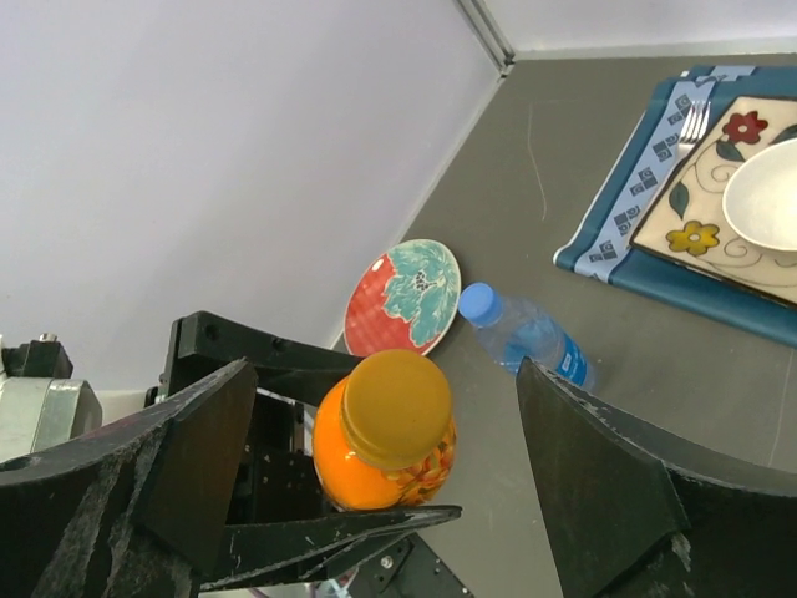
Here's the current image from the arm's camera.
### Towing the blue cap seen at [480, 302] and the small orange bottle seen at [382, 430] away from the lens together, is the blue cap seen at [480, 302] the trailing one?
No.

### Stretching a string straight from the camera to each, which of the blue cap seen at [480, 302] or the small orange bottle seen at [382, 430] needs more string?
The blue cap.

